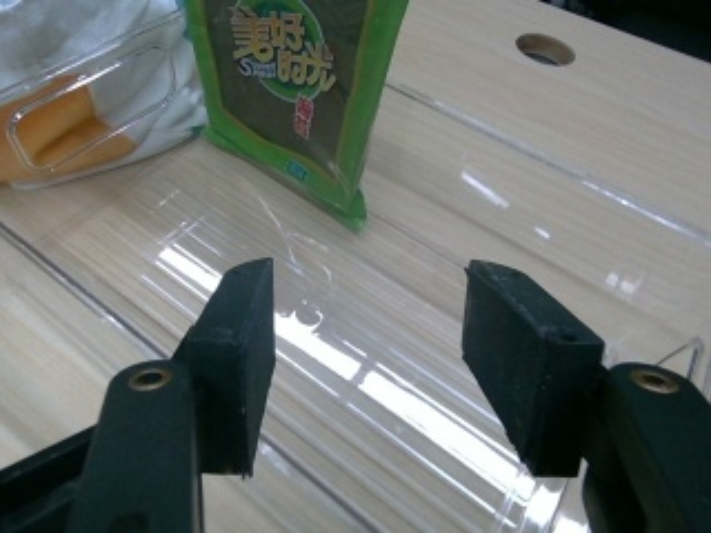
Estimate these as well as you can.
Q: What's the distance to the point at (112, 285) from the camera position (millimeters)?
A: Depth: 222mm.
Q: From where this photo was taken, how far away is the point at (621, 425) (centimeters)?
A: 6.5cm or so.
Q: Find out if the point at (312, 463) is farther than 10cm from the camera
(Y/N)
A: Y
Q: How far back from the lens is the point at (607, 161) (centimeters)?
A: The camera is 33.0cm from the point at (607, 161).
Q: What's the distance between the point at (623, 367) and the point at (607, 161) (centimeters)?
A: About 30.0cm, straight-line.
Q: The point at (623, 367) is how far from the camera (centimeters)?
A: Estimated at 7.2cm.
